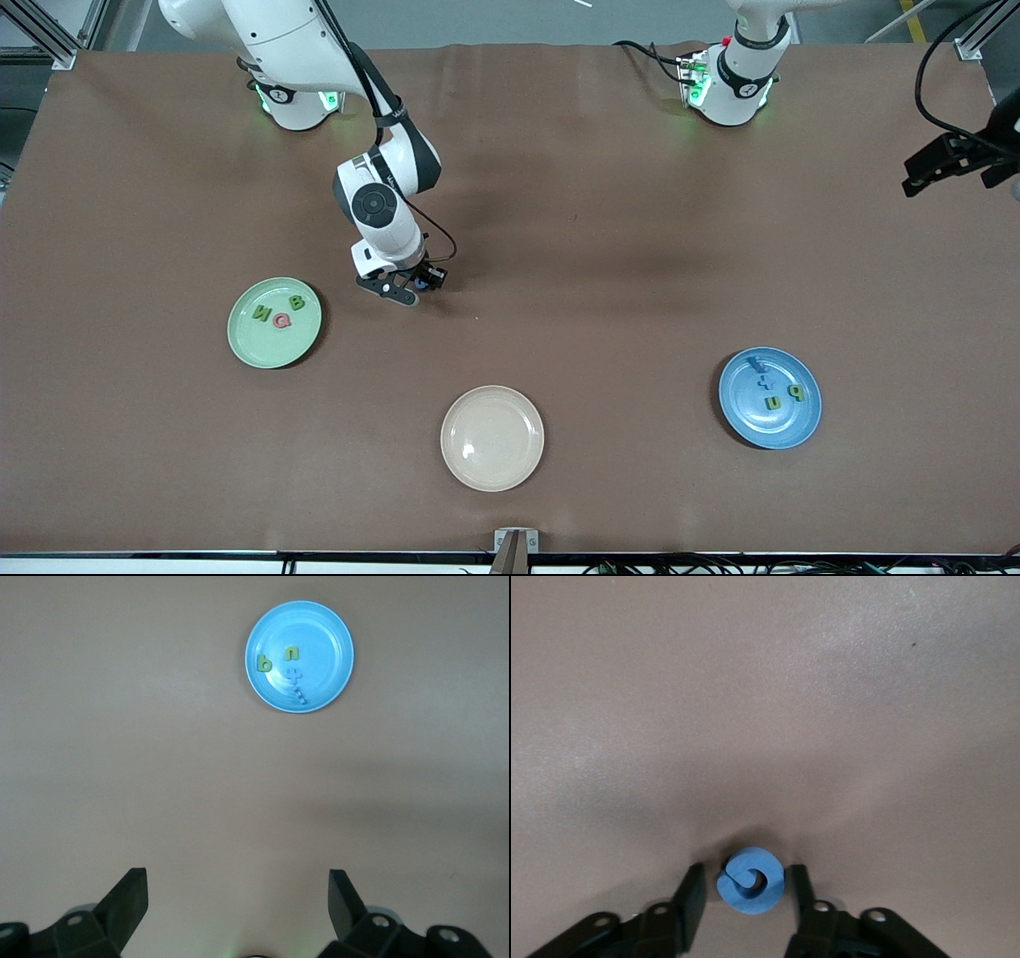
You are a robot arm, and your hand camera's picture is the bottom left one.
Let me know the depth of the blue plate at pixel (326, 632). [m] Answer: 0.572
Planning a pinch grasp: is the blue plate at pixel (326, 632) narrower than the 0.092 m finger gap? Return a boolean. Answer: False
